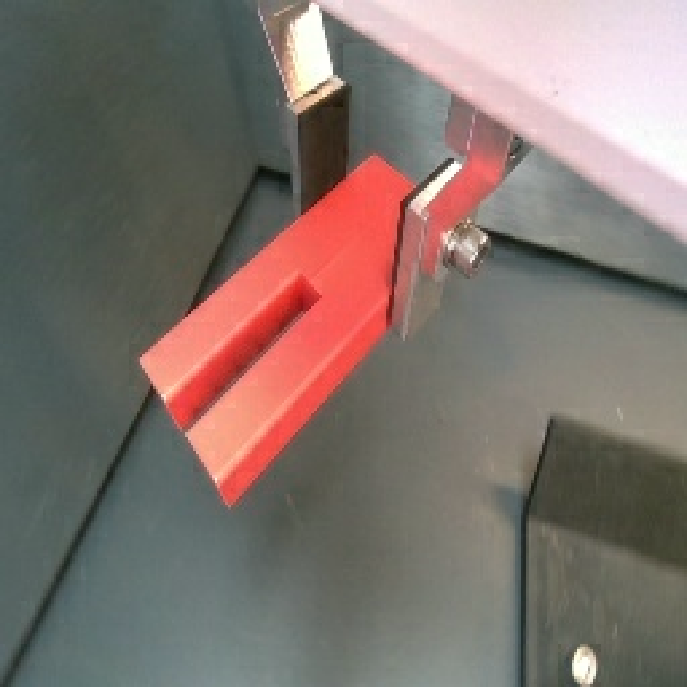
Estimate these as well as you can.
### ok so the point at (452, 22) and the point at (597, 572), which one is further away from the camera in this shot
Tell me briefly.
My answer is the point at (597, 572).

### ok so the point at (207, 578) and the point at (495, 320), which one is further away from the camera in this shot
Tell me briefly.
My answer is the point at (495, 320).

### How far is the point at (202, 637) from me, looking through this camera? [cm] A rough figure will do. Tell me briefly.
Depth: 19 centimetres.

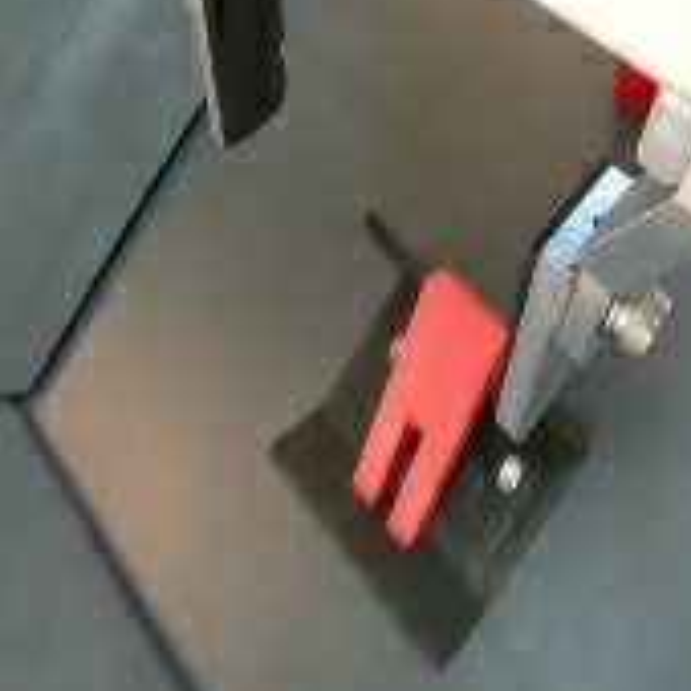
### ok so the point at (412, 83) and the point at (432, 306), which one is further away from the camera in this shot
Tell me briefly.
My answer is the point at (412, 83).

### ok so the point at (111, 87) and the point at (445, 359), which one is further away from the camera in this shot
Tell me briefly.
My answer is the point at (111, 87).

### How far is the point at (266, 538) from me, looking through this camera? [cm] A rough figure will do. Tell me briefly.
Depth: 37 centimetres.

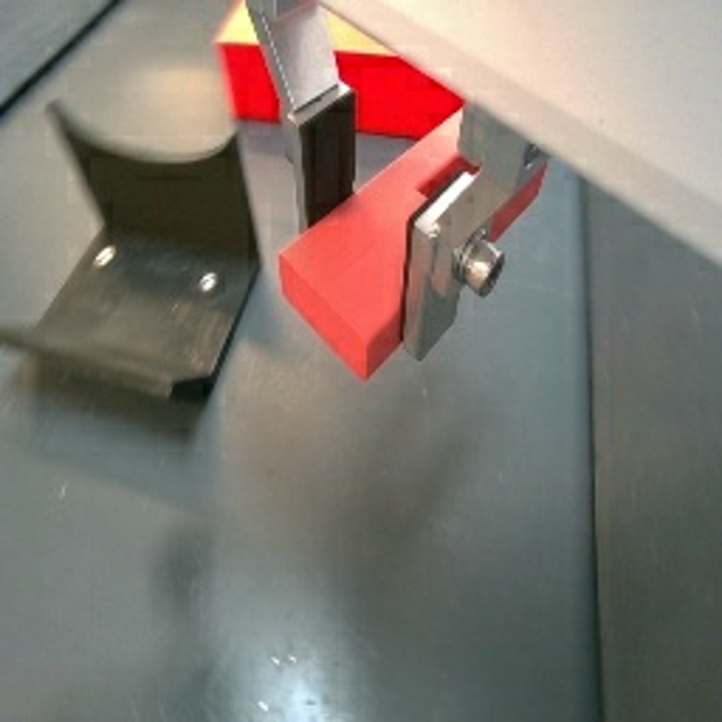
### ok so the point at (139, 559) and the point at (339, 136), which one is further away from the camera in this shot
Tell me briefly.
My answer is the point at (139, 559).

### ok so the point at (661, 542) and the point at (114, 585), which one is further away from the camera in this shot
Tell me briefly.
My answer is the point at (114, 585).

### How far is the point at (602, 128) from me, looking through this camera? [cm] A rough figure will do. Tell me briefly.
Depth: 6 centimetres.

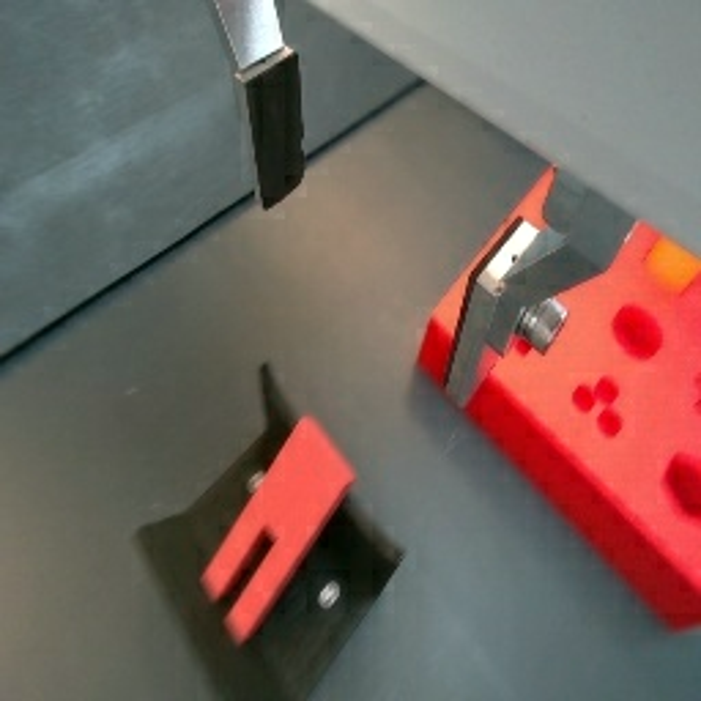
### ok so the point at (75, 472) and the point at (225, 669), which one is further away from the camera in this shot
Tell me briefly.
My answer is the point at (75, 472).

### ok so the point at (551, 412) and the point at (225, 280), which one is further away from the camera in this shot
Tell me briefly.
My answer is the point at (225, 280).

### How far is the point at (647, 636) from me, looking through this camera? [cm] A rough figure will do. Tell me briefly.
Depth: 29 centimetres.

